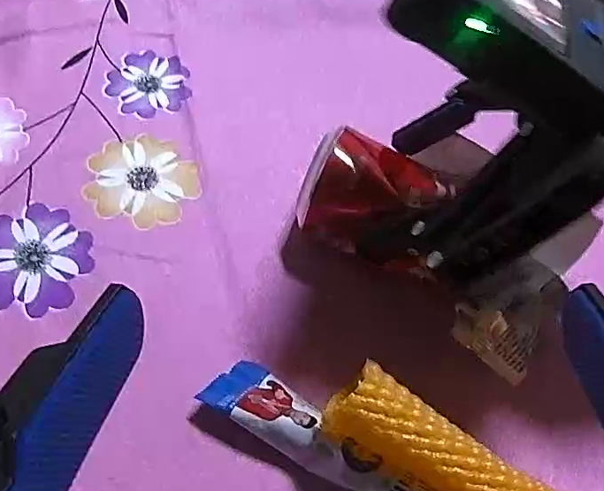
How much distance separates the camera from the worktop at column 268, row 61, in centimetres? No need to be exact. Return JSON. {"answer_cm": 40}
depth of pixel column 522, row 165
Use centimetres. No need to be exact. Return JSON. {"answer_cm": 21}
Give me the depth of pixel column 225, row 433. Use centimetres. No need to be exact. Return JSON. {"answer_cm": 25}
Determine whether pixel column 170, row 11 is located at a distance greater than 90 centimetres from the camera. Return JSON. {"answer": false}
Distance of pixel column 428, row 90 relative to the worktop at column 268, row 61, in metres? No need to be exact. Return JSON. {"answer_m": 0.13}
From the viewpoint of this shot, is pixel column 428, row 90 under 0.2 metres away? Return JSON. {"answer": false}
